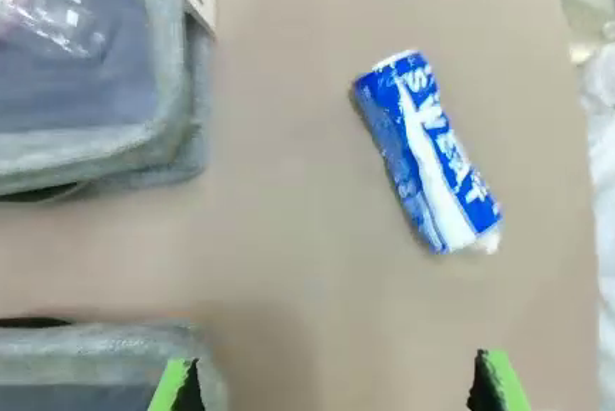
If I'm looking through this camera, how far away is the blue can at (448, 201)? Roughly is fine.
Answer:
31 centimetres.
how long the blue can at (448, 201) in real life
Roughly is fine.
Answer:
13 centimetres.
